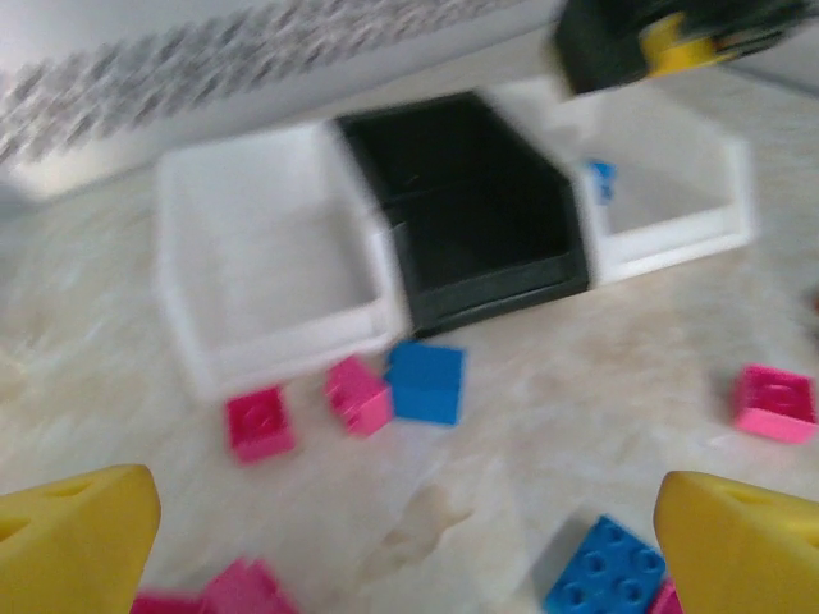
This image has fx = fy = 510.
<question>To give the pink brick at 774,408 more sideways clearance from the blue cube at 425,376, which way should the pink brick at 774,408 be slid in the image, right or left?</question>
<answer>right</answer>
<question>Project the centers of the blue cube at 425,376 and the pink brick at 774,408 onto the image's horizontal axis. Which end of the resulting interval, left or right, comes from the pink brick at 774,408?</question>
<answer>right</answer>
